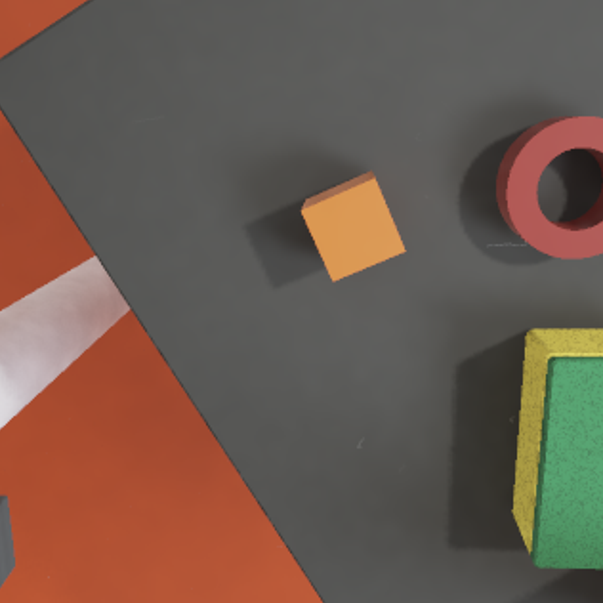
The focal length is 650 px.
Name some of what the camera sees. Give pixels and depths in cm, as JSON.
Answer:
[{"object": "block", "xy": [352, 226], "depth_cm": 24.5}]

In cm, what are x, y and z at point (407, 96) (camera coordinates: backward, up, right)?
(-25.8, 8.3, 4.3)

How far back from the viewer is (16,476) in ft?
4.498

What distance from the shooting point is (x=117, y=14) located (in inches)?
10.13

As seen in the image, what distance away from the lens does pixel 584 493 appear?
262 mm

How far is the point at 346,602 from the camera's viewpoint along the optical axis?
0.330 m

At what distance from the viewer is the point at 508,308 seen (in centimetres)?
28.1

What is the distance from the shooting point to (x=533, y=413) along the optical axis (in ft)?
0.891

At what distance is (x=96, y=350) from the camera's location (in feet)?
4.188

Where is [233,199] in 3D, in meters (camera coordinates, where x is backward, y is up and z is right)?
(-0.276, 0.044, -0.029)

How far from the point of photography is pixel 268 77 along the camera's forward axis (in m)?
0.260
